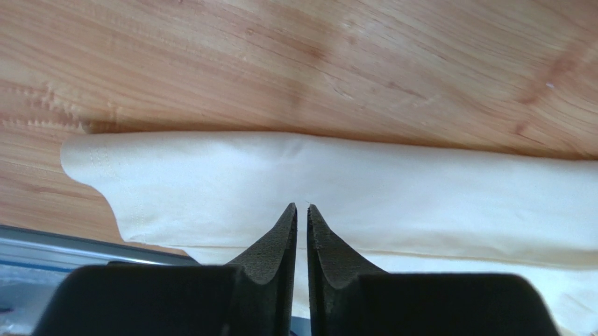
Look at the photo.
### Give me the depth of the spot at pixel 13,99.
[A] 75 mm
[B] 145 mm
[B]

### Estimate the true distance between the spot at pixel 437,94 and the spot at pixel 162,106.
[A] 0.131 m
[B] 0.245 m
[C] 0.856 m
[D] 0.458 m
[A]

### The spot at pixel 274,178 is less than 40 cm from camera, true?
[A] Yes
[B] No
[A]

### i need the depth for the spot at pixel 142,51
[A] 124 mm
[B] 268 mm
[A]

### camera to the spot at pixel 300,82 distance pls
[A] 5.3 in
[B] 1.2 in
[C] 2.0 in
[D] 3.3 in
[A]

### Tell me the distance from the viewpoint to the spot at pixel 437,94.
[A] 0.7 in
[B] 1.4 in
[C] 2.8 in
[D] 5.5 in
[D]

